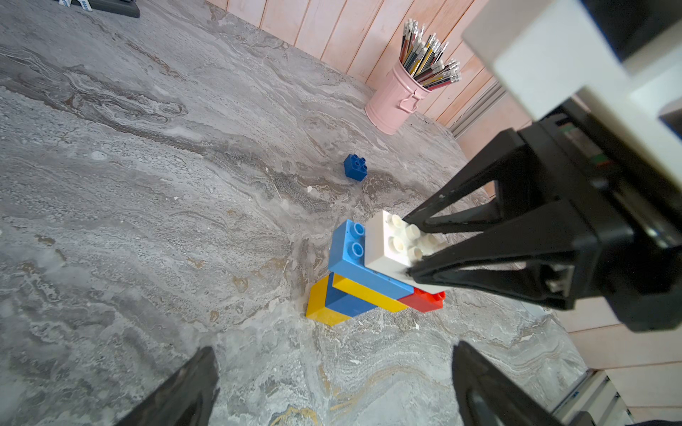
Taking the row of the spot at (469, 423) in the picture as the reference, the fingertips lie above it.
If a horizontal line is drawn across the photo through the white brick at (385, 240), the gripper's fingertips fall below it.
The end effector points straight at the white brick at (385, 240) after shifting 28 millimeters to the right and 16 millimeters up.
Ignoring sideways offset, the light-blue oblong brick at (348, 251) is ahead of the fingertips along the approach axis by 59 millimeters.
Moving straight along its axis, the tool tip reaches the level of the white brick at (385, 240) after 53 millimeters.
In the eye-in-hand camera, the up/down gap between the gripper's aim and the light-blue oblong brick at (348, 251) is 5 millimeters up.
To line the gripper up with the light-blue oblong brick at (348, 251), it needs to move 8 millimeters to the right.
